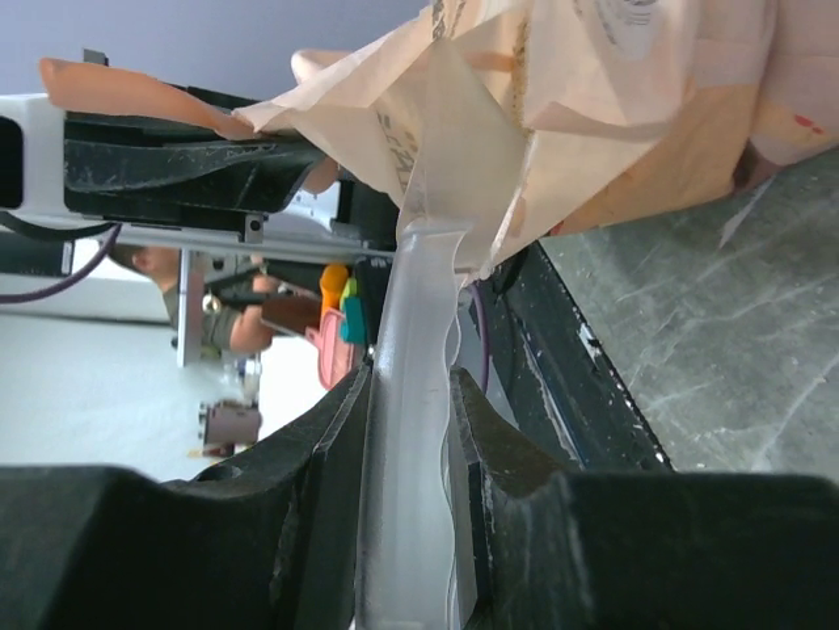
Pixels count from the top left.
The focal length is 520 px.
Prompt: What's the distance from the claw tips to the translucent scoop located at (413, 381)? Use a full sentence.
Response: From the fingertips, the distance to the translucent scoop located at (413, 381) comes to 0.7 centimeters.

